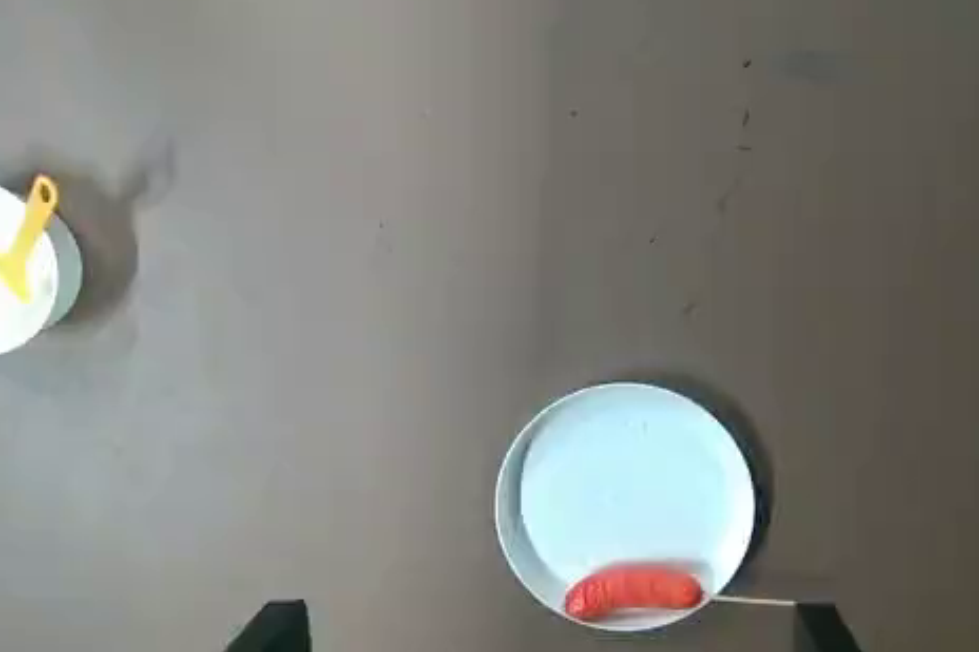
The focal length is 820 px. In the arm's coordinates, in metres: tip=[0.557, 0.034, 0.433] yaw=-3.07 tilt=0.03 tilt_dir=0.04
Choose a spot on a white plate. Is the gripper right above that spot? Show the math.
White plate: at (625, 473)
Going straight down, the gripper lands at: (609, 332)
Error right in the picture ≈ 0.012 m
Error up in the picture ≈ -0.102 m
Picture right, in the arm's axes = (cos(yaw), sin(yaw)) = (cos(-3.07), sin(-3.07)) = (-0.997, -0.072)
Picture up, in the arm's axes = (-sin(yaw), cos(yaw)) = (0.072, -0.997)
Move = error right · picture right + error up · picture up = 0.012 · (-0.997, -0.072) + (-0.102) · (0.072, -0.997) = (-0.019, 0.101) m
Goal = tip + move = (0.557, 0.034) + (-0.019, 0.101) = (0.538, 0.135) m
Distance to move = √((-0.019)² + 0.101²) = 0.103 m
Lined up (within 0.02 m)? 0.103 ≥ 0.02, so no
